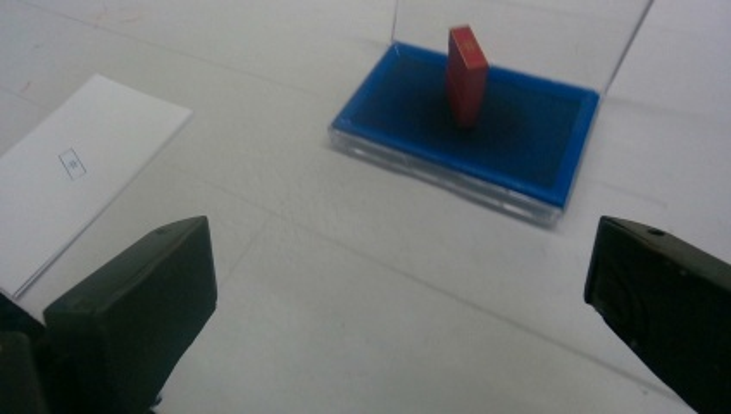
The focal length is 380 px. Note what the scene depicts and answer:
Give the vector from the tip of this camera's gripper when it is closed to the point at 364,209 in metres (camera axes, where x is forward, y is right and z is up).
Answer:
(0.096, -0.009, 0.005)

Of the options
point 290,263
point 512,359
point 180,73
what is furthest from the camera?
point 180,73

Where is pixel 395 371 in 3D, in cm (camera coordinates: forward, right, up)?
(16.4, 1.4, -7.2)

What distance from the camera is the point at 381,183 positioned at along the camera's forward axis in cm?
21.6

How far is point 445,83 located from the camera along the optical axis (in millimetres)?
222

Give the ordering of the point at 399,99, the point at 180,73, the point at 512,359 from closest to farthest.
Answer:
the point at 512,359, the point at 399,99, the point at 180,73

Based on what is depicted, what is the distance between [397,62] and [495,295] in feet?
0.519

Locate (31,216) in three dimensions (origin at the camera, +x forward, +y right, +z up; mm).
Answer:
(232, -207, -6)

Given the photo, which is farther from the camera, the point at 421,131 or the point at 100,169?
the point at 100,169

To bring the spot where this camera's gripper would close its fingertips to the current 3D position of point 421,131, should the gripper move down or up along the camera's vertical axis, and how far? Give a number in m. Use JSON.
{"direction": "up", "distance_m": 0.049}

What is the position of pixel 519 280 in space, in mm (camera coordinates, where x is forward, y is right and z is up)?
(179, 74, -35)

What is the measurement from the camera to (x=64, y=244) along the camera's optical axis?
0.716 feet

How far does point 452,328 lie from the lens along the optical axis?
0.560 feet

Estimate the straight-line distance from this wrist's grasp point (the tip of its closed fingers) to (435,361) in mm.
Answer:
84

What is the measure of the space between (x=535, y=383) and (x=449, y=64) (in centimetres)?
16.2

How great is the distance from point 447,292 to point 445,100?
0.371 ft

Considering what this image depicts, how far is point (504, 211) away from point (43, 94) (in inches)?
14.07

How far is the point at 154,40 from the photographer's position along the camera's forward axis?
31.8cm

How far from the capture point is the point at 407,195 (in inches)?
8.27

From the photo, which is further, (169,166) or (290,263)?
(169,166)

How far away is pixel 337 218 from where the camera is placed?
0.208m

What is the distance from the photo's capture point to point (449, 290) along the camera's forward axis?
180mm

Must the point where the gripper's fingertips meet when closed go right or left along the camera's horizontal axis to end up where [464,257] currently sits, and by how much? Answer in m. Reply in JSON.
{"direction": "right", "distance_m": 0.041}

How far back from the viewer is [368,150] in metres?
0.223

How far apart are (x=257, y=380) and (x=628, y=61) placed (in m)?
0.292

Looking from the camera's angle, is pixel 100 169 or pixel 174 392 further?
pixel 100 169

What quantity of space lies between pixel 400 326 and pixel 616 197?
13.2cm
